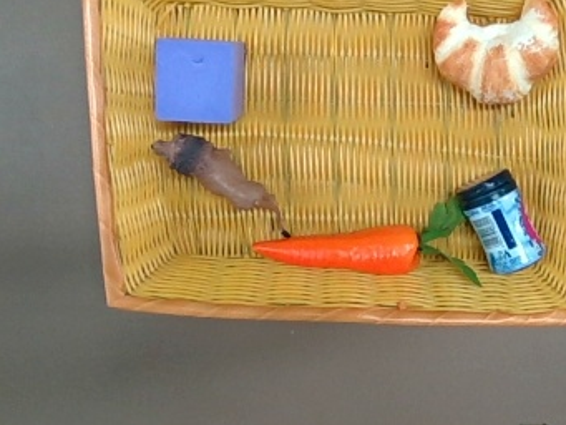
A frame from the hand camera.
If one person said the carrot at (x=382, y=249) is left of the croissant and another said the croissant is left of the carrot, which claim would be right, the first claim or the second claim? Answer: The first claim.
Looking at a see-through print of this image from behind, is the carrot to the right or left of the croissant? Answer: Right.
